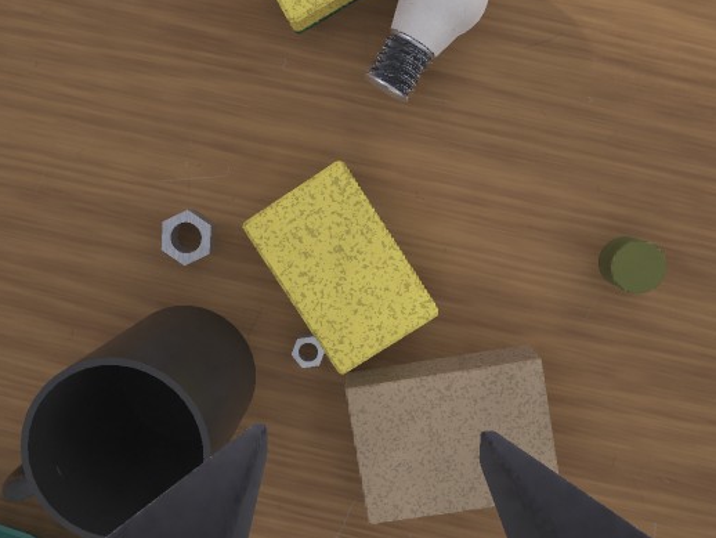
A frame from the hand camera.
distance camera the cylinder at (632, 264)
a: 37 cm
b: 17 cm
a
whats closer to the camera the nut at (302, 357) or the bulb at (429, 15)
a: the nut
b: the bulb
b
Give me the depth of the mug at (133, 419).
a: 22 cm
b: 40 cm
b
